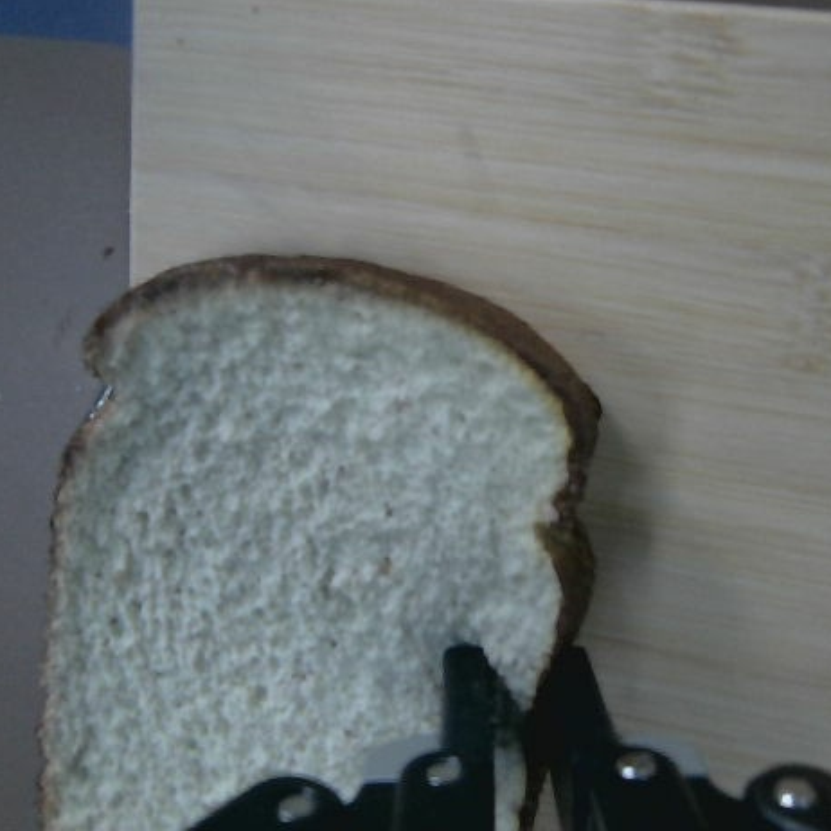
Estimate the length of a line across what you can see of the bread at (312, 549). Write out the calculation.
True size: about 9.3 cm
Opposite edges: (54, 538), (591, 562)
Apparent size = sqrt((591 - 54)^2 + (562 - 538)^2) = 538 px
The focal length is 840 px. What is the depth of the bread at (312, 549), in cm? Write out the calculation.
Depth = focal length * true size / apparent size = 840 * 9.3 / 538 = 14.5 cm
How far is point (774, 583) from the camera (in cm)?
14.5
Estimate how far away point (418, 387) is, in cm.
12.9
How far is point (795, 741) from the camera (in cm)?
15.2
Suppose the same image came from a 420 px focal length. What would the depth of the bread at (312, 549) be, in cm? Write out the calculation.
Depth = focal length * true size / apparent size = 420 * 9.3 / 538 = 7.3 cm
